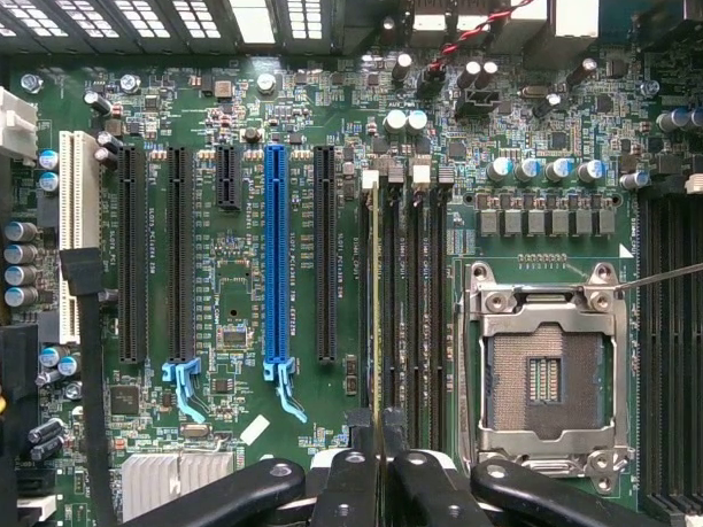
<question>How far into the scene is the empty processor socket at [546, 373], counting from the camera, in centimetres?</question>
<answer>20 centimetres</answer>
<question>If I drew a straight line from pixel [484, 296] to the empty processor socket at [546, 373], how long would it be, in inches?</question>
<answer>2 inches</answer>
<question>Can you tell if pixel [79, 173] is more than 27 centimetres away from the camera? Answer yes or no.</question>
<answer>no</answer>
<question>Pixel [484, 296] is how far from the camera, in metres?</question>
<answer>0.20 metres</answer>
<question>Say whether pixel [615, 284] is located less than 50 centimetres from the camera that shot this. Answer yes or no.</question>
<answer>yes</answer>
